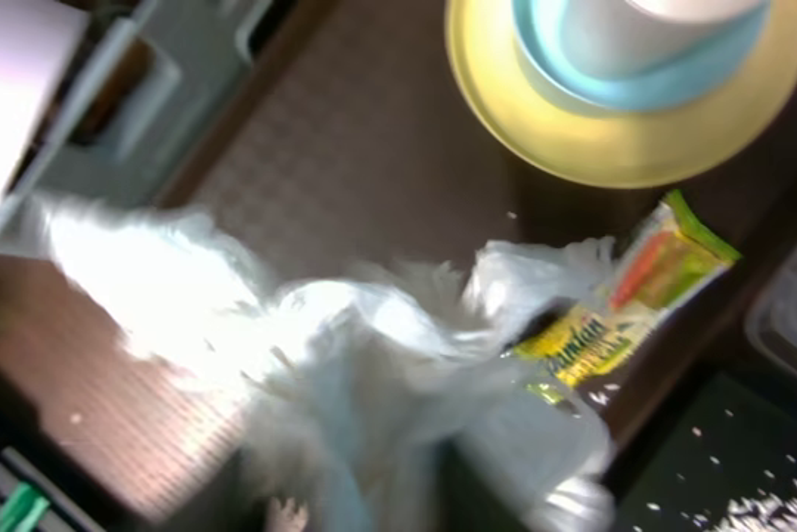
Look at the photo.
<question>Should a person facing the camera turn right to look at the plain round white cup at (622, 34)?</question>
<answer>No.</answer>
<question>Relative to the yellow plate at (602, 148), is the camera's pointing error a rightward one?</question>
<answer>No.</answer>
